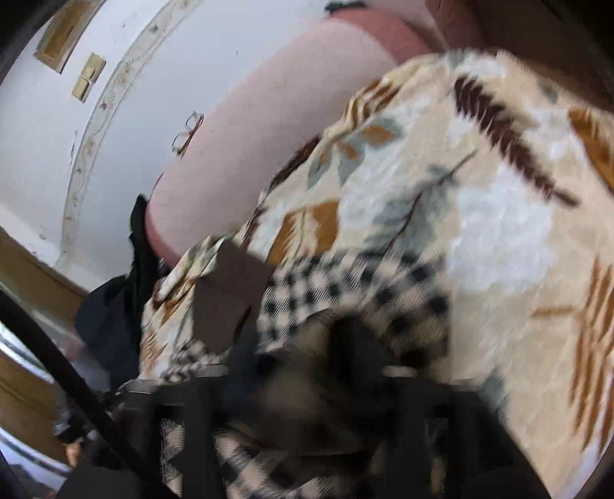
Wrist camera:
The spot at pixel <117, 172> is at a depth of 59.6 centimeters.
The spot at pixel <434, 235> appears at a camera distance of 16.9 centimeters.
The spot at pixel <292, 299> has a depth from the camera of 24.1 centimeters.
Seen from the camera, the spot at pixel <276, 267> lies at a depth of 28.2 centimeters.
